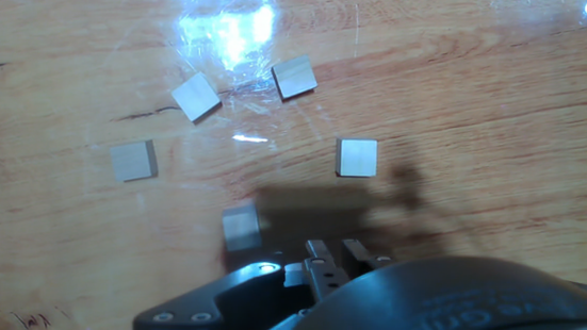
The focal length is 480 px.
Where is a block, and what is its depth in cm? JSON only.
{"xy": [195, 96], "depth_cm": 39.3}
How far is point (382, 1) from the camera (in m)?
0.417
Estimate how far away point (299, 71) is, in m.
0.392
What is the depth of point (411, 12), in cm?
41.9
